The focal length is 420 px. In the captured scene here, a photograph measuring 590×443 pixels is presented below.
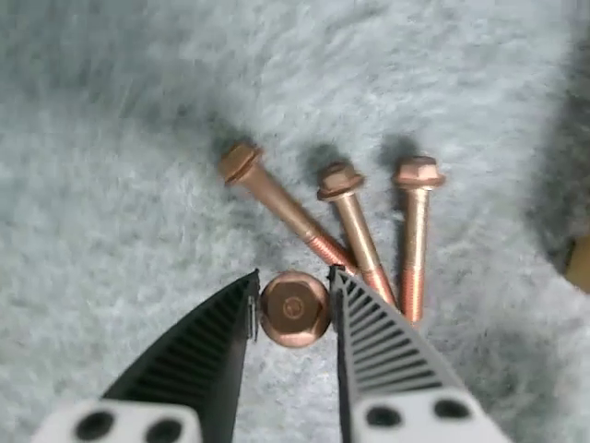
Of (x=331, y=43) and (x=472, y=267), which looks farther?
(x=472, y=267)

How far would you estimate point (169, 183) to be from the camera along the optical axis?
0.18 metres

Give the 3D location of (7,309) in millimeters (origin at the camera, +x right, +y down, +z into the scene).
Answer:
(-130, 41, 188)

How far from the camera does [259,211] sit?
181mm

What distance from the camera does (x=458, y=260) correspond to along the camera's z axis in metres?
0.19

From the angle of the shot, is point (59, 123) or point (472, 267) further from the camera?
point (472, 267)

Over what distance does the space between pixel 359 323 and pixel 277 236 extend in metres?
0.09

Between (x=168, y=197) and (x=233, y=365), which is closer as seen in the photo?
(x=233, y=365)

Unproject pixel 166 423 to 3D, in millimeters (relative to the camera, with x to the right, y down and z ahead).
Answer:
(-22, 35, 72)

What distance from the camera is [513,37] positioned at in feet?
0.55

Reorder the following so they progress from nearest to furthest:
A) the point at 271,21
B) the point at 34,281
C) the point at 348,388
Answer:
the point at 348,388 → the point at 271,21 → the point at 34,281

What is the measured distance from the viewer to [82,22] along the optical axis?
0.16 metres

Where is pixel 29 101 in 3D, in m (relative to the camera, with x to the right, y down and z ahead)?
(-0.106, -0.047, 0.166)

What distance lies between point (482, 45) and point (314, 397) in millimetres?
175

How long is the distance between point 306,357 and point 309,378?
0.039 ft

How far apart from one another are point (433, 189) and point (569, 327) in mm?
98

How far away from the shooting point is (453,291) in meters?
0.19

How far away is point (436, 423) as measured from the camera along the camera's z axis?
0.234 feet

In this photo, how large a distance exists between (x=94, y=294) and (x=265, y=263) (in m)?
0.08

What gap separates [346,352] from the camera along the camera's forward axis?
0.09m

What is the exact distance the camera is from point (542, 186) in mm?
182

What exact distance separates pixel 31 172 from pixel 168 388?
0.13m

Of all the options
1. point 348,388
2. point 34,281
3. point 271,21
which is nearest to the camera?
point 348,388
